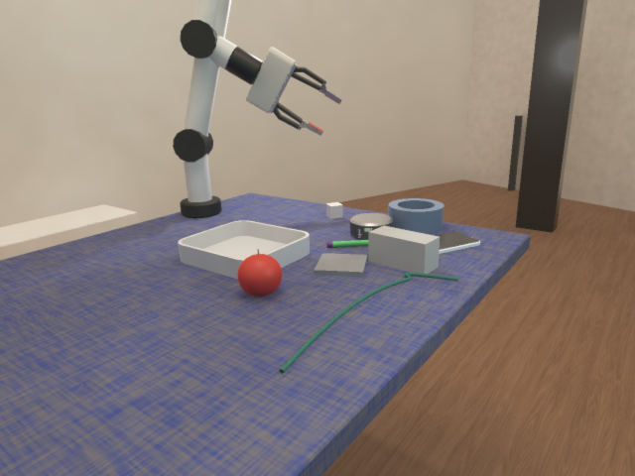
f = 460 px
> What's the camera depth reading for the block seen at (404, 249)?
Approximately 73.0 cm.
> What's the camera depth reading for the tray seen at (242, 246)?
Approximately 87.2 cm.
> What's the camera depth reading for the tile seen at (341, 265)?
Approximately 74.9 cm.
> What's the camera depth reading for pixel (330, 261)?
Approximately 76.8 cm.
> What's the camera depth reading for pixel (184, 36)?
Approximately 95.7 cm.
